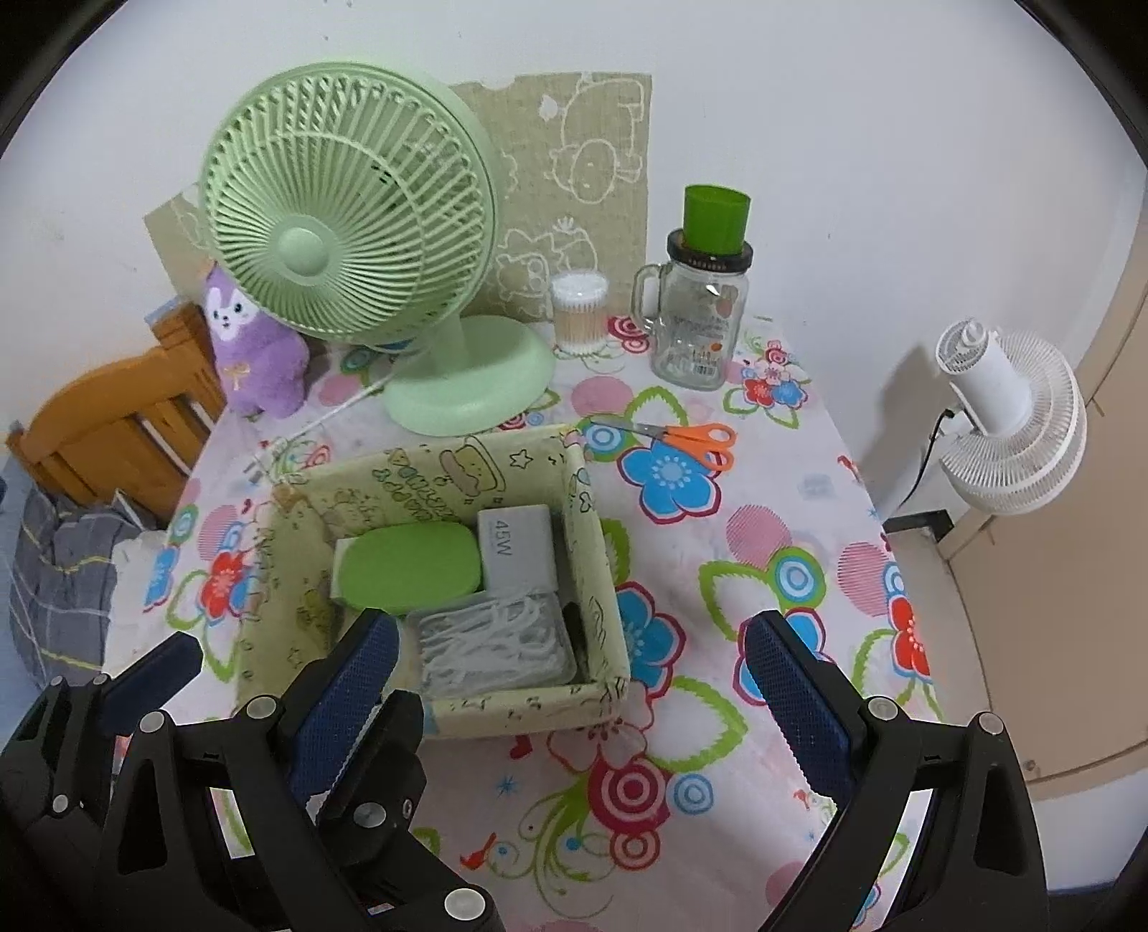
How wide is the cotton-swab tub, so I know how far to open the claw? 5.2 cm
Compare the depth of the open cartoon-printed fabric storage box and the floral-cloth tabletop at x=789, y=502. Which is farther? the floral-cloth tabletop
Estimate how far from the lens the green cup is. 27.2 cm
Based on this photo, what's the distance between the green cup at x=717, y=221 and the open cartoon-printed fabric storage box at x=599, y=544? 25.3 cm
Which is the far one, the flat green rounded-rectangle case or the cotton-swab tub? the cotton-swab tub
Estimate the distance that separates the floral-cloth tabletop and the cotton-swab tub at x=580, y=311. 25.6 cm
